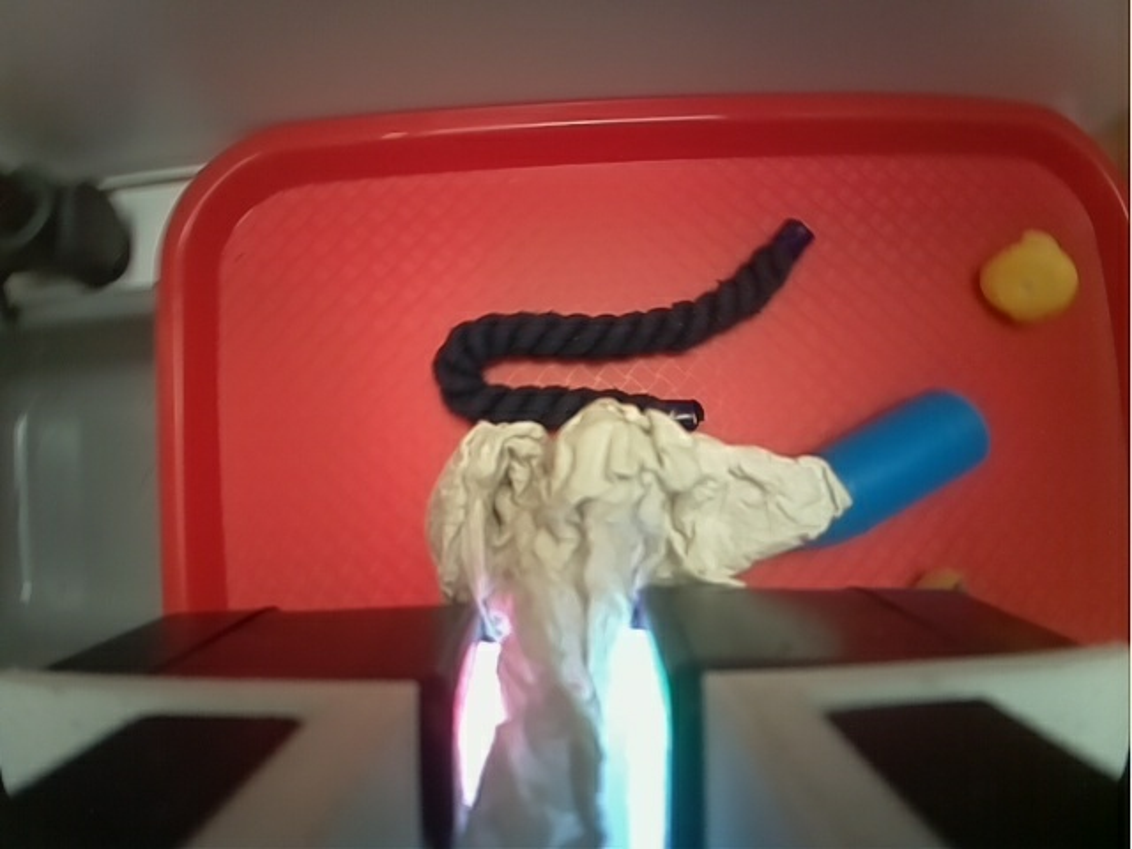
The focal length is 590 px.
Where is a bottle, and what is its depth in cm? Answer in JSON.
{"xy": [902, 462], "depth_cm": 20.8}
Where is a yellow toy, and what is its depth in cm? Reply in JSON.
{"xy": [1028, 276], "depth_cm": 22.2}
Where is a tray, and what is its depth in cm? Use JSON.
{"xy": [319, 319], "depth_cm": 24.3}
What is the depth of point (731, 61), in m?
0.218
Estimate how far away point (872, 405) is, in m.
0.238
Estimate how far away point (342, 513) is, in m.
0.238
